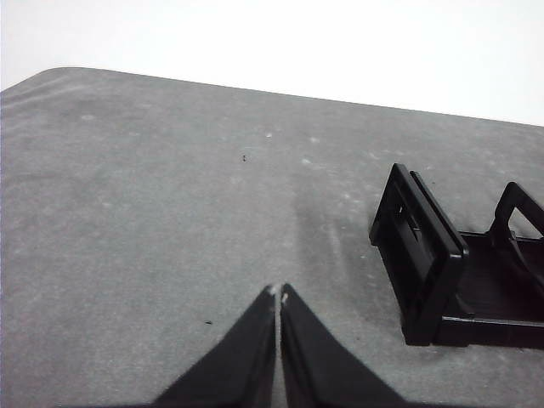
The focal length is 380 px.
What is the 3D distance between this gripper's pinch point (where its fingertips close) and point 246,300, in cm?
16.3

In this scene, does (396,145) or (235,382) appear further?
(396,145)

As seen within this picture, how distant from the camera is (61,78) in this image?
0.630 meters

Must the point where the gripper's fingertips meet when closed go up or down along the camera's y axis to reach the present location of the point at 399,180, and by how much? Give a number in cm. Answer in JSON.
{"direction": "up", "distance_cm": 4.9}

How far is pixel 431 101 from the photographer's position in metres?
0.711

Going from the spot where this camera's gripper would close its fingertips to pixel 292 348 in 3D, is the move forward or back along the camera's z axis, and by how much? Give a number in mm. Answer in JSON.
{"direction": "back", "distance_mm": 32}

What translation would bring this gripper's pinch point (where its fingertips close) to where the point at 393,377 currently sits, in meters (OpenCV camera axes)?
(0.070, 0.078, 0.118)

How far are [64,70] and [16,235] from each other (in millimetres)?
466

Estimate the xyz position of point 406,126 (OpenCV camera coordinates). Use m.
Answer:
(0.214, -0.131, 0.646)

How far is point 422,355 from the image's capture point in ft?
0.847

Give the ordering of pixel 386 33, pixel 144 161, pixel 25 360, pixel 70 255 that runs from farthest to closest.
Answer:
pixel 386 33
pixel 144 161
pixel 70 255
pixel 25 360

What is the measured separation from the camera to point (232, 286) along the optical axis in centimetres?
28.9

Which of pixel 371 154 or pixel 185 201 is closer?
pixel 185 201

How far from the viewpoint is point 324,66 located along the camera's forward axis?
0.681m

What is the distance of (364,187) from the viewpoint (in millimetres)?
448

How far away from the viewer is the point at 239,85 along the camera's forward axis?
0.703 meters

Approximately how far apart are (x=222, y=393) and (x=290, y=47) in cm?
66.7

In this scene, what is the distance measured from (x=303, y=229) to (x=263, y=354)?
27.2 cm

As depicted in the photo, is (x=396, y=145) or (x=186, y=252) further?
(x=396, y=145)

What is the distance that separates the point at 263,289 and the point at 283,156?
0.801ft

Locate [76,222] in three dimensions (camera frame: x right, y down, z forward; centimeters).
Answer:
(-17.2, 1.5, 33.0)

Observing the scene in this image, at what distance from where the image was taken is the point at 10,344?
0.227m

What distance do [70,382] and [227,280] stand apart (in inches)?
4.62

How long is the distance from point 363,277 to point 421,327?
0.066 m

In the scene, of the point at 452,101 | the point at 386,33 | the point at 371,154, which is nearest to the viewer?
the point at 371,154

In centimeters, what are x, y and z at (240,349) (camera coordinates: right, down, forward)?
(-0.8, 3.2, 8.4)

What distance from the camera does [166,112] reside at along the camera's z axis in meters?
0.563
